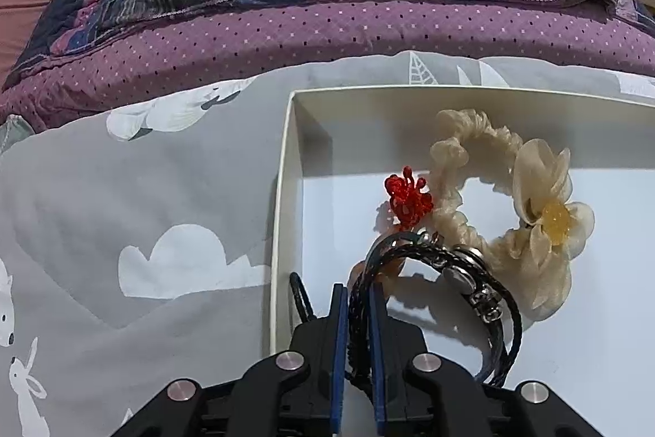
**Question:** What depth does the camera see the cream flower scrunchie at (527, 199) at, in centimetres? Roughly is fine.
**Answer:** Maybe 12 cm.

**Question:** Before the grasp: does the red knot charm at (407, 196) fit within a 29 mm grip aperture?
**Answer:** Yes

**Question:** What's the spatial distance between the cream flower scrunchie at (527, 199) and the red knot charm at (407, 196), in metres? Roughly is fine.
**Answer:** Estimated: 0.05 m.

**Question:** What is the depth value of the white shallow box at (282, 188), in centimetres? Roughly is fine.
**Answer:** Close to 12 cm.

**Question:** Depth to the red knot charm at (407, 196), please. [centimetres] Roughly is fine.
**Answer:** Around 14 cm.

